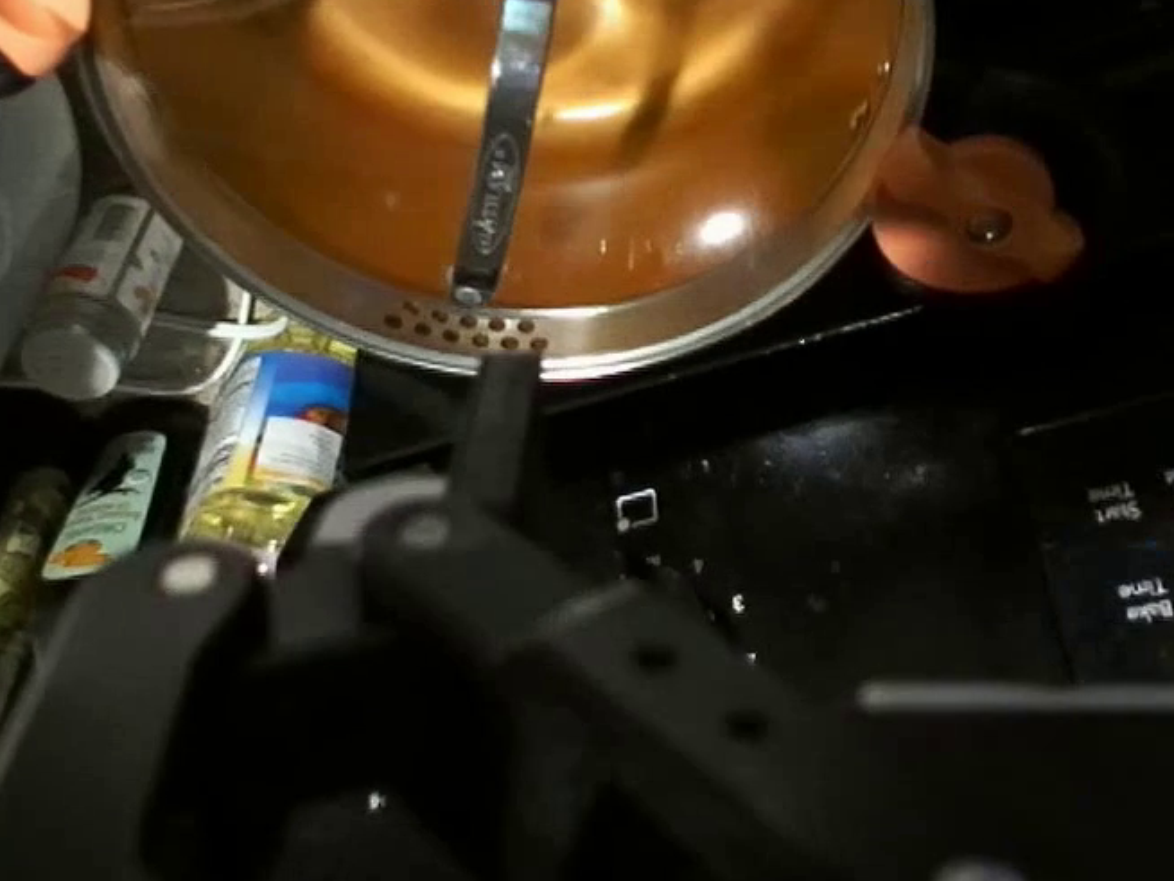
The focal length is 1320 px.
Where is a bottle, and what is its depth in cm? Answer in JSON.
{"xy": [85, 332], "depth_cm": 54.2}
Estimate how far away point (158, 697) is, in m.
0.093
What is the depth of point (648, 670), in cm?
9.0
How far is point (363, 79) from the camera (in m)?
0.385
